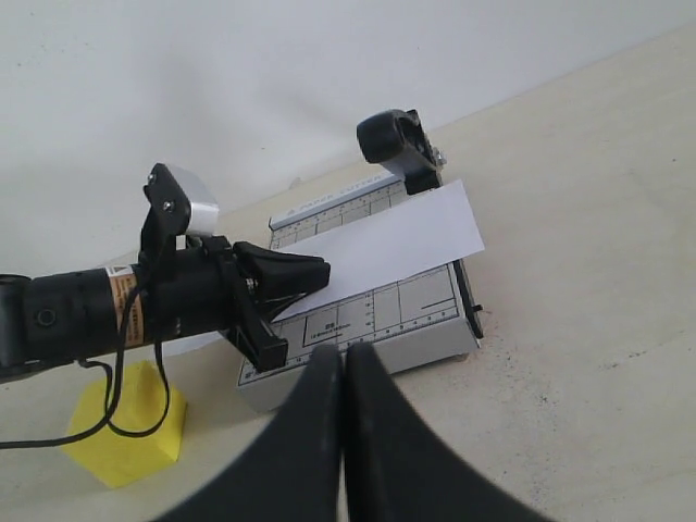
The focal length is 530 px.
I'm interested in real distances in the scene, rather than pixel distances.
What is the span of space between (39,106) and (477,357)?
612mm

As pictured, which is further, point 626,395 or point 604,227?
point 604,227

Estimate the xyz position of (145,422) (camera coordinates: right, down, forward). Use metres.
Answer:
(-0.150, 0.139, 0.404)

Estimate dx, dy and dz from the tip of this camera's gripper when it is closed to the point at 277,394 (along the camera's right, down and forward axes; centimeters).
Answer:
(-5.0, 8.5, 28.1)

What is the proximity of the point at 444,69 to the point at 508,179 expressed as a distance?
0.185 metres

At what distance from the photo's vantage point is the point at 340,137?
0.687m

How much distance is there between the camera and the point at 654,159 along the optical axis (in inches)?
17.60

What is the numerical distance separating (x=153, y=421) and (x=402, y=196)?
286mm

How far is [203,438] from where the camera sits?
433 mm

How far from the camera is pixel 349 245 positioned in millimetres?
477

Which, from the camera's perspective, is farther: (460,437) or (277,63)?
(277,63)

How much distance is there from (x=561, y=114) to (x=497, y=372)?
0.330 meters

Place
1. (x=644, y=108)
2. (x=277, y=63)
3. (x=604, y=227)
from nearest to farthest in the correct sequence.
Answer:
(x=604, y=227) → (x=644, y=108) → (x=277, y=63)

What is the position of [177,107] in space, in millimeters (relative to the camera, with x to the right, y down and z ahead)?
(-209, -161, 669)

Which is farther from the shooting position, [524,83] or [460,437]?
[524,83]

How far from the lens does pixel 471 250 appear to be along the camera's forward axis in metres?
0.396

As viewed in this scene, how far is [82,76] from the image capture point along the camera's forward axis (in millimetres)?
649

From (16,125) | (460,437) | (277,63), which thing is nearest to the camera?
(460,437)

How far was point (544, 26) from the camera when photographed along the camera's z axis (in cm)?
59.9

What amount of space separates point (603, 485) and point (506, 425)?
6.1cm

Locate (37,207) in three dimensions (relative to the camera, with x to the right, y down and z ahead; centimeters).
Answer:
(-43.5, -4.2, 76.4)

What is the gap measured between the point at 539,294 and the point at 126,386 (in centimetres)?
31.6

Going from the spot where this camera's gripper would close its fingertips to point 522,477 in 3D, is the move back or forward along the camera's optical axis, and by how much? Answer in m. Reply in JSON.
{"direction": "forward", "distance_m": 0.175}

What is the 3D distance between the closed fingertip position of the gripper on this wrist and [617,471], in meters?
0.226

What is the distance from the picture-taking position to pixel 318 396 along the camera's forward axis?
3.61 inches

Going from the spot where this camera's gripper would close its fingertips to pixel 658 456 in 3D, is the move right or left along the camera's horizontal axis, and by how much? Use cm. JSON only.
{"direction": "right", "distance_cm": 15.8}

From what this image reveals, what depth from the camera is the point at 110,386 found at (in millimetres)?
404
